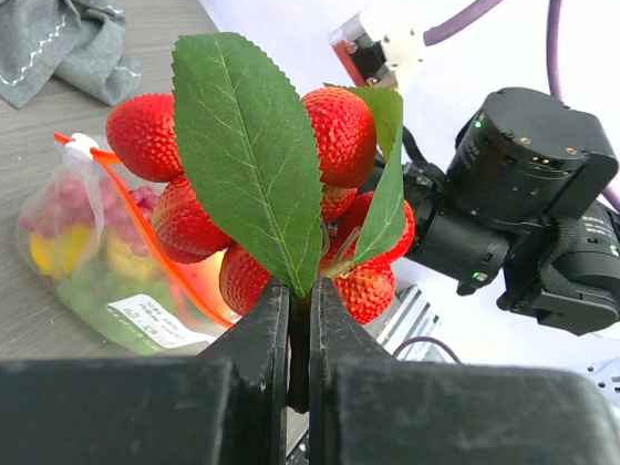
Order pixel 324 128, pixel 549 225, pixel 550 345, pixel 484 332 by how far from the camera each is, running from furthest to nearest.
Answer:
pixel 484 332 > pixel 550 345 > pixel 549 225 > pixel 324 128

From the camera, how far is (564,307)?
251 millimetres

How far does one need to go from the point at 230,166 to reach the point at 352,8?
660 millimetres

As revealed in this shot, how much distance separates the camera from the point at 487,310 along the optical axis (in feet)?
2.561

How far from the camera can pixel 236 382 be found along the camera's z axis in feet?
0.131

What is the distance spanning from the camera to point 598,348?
2.311ft

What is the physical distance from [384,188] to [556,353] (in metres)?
0.754

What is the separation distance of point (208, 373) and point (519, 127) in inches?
8.31

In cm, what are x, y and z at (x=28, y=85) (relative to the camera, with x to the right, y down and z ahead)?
(-30.9, -16.1, 46.7)

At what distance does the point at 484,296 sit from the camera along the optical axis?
774mm

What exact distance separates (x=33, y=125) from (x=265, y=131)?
1.510 ft

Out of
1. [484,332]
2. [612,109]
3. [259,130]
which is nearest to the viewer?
[259,130]

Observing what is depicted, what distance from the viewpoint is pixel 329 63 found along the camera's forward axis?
736mm

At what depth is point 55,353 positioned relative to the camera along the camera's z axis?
388 mm

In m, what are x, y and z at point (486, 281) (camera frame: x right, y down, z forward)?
(0.107, 0.030, 0.265)

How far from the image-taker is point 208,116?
0.389 ft

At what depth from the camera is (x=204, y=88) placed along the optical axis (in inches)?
4.65

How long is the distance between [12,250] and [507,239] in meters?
0.423

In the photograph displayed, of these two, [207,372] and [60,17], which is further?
[60,17]

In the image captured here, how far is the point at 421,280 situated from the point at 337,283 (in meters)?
0.703

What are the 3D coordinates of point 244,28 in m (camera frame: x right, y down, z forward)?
(-0.121, -0.376, 0.796)

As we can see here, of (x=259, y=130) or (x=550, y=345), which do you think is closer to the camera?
(x=259, y=130)

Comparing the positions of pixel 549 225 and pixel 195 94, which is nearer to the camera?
pixel 195 94
